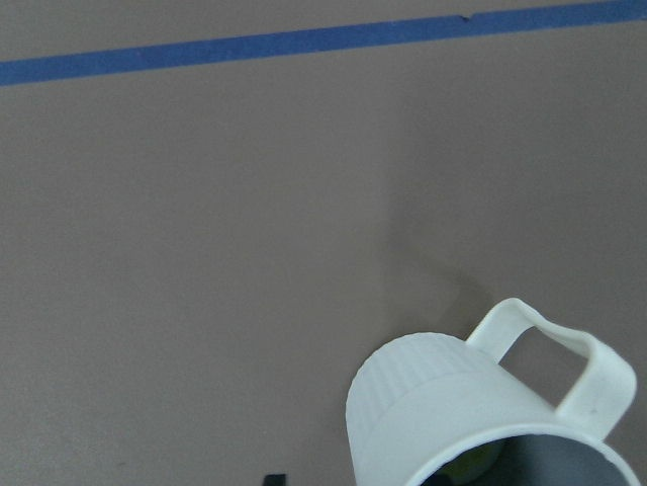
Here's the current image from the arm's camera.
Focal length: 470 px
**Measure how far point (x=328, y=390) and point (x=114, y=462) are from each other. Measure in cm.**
Approx. 10.6cm.

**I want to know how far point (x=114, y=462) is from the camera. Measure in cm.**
Approx. 22.2cm.

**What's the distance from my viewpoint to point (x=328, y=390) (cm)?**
Approx. 22.5cm.

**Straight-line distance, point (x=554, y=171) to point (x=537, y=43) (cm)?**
Approx. 5.9cm.

